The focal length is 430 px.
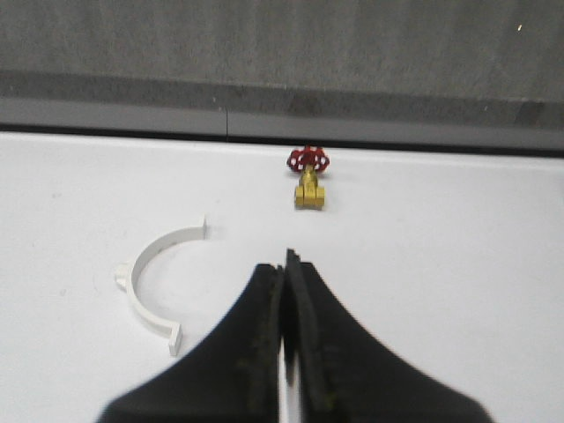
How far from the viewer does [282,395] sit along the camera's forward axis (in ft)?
0.81

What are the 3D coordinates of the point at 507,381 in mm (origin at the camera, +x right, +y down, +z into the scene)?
(189, 160, 367)

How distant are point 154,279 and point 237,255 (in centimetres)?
8.5

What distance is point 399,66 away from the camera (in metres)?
0.55

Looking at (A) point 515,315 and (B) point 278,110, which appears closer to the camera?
(A) point 515,315

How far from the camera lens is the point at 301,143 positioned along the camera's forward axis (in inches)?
23.71

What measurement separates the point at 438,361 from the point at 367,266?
111 mm

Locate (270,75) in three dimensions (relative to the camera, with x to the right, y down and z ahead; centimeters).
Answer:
(-1.6, -14.6, 54.2)

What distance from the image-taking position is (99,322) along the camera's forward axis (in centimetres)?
38.8

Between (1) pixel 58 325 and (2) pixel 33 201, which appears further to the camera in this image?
(2) pixel 33 201

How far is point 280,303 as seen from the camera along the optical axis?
4.22 inches

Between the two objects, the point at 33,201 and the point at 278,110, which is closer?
the point at 33,201

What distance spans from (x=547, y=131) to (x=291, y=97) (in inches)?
13.49

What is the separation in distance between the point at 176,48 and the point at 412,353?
43.0cm

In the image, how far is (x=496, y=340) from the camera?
0.39m

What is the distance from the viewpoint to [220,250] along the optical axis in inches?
17.92

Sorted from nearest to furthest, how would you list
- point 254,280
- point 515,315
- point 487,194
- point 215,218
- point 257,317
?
point 257,317, point 254,280, point 515,315, point 215,218, point 487,194

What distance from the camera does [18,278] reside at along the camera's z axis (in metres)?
0.42

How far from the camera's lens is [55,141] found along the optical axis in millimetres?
574

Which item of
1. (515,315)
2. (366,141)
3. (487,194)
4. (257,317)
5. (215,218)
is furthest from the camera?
(366,141)

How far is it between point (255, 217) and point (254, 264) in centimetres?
6.7

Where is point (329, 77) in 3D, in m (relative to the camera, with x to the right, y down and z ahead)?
(0.059, -0.145, 0.546)

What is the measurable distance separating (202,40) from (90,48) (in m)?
0.14
